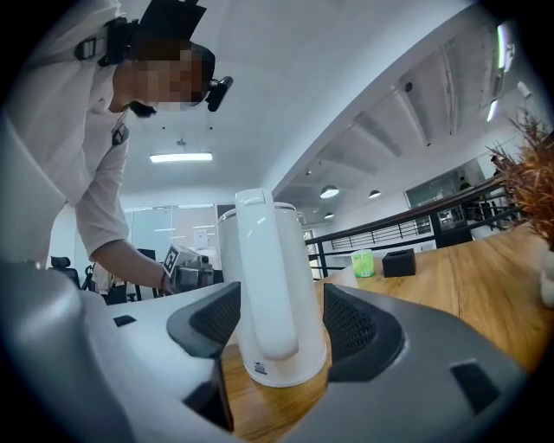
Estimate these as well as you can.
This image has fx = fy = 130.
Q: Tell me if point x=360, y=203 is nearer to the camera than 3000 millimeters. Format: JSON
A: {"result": false}
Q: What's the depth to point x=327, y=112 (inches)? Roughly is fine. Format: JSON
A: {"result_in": 49}
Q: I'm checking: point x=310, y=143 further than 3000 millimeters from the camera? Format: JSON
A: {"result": false}
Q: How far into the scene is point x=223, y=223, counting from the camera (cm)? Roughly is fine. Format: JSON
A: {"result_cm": 17}
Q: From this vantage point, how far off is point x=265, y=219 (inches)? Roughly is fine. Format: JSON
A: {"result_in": 4}
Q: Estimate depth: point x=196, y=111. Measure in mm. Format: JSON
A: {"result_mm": 1943}
